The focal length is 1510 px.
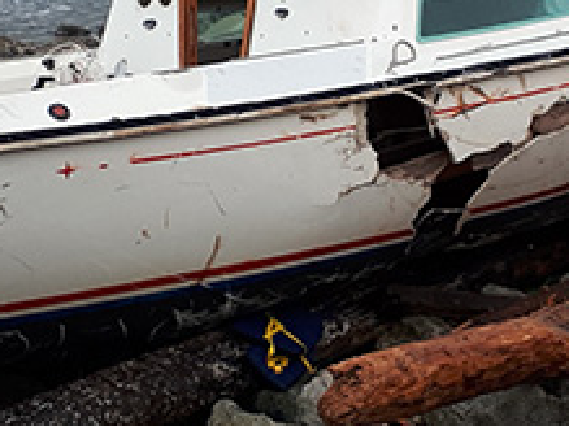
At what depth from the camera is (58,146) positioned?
706 centimetres

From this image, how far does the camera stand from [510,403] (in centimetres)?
718

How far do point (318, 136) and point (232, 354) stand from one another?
1.22m

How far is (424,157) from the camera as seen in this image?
8.29m

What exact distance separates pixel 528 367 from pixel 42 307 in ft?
7.72

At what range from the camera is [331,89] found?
25.7 ft

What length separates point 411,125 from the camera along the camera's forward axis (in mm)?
8219

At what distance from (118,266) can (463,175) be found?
83.8 inches

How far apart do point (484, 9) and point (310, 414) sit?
106 inches

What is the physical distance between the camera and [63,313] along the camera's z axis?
7467mm

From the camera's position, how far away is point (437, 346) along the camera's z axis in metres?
7.05

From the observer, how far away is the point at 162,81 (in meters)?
7.69

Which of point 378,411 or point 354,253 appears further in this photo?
point 354,253

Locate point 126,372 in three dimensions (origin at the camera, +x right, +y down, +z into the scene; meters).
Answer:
(-0.78, 0.79, 7.53)

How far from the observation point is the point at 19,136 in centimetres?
693

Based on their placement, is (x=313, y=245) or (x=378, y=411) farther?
(x=313, y=245)

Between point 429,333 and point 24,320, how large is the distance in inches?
91.3

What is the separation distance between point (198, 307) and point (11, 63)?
255cm

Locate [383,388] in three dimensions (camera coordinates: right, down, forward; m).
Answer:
(0.44, 0.78, 6.80)

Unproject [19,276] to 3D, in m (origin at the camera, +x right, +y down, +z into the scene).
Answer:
(-1.26, 0.30, 7.22)
